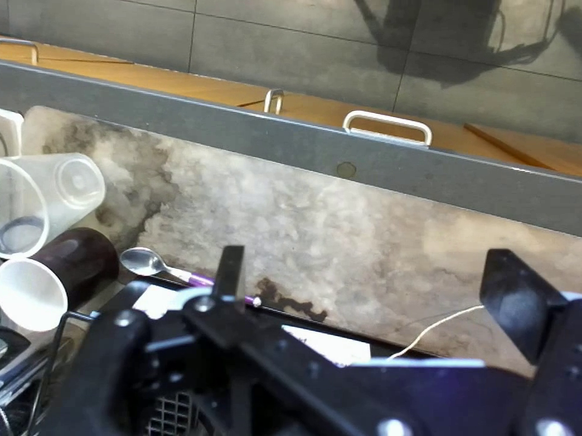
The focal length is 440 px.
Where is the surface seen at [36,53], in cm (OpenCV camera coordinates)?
(-46.1, -29.8, 79.8)

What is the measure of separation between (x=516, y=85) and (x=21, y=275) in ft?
3.885

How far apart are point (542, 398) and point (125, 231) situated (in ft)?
1.637

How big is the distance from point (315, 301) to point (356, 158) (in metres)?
0.165

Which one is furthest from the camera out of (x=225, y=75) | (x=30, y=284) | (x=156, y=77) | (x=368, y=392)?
(x=225, y=75)

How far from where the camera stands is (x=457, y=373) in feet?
0.310

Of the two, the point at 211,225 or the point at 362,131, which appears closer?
the point at 362,131

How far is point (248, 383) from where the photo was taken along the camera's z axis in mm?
93

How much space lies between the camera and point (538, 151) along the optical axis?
767mm

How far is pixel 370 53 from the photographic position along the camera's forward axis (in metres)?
1.199

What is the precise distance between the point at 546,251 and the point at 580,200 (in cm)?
5.5

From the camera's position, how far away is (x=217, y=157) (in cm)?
46.7

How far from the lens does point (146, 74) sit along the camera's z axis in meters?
0.989

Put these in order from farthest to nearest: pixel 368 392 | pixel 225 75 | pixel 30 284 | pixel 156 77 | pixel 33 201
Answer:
pixel 225 75
pixel 156 77
pixel 30 284
pixel 33 201
pixel 368 392

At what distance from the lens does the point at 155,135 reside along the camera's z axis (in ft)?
1.547

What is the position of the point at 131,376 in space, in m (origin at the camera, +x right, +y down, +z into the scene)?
(-0.033, 0.033, 0.091)

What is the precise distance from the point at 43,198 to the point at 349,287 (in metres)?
0.312

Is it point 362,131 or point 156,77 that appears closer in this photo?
point 362,131

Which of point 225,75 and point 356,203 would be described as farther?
point 225,75

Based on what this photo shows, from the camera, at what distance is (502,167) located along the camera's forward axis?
41.7 centimetres

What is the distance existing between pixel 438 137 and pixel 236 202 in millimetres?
463

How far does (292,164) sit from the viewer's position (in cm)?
45.4

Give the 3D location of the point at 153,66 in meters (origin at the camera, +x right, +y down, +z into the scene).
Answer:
(-0.373, -0.410, 1.197)
